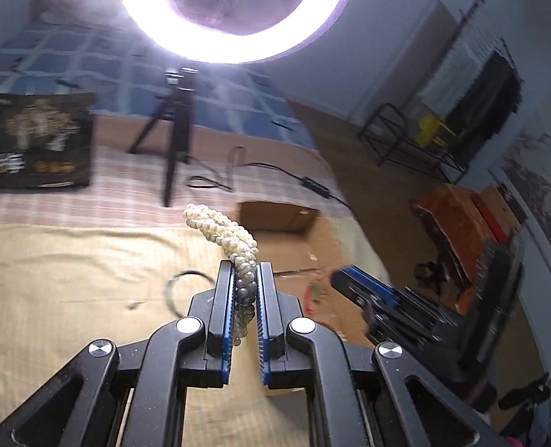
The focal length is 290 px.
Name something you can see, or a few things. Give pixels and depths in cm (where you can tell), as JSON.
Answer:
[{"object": "yellow checked sheet", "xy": [11, 276], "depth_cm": 21.6}, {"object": "twisted multi-strand pearl necklace", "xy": [229, 236]}, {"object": "black bag", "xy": [18, 142], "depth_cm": 23.3}, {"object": "box", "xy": [280, 218], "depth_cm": 45.5}, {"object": "tripod", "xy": [173, 146], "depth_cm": 37.2}, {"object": "dark ring bangle", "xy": [178, 290]}]

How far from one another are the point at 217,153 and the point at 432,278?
3.975 ft

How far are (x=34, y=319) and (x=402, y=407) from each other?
332mm

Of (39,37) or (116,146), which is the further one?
(39,37)

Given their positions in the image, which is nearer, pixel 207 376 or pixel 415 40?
pixel 207 376

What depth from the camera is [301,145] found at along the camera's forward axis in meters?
0.769

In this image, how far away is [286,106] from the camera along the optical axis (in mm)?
926

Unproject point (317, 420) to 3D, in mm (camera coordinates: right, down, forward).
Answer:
(11, 47, 55)

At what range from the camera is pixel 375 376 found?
0.070 meters

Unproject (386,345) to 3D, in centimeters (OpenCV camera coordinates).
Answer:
(3.4, 3.7, 7.5)

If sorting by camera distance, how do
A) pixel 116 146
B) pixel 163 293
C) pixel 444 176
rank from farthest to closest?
pixel 444 176 > pixel 116 146 > pixel 163 293

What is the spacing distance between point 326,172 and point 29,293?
67.7 centimetres

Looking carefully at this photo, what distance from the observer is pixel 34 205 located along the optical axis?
280mm

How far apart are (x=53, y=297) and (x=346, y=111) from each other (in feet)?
7.430

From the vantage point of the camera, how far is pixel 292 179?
616 mm

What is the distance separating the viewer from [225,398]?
0.912 feet

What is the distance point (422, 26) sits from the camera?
5.168ft

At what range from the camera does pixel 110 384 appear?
0.057 meters
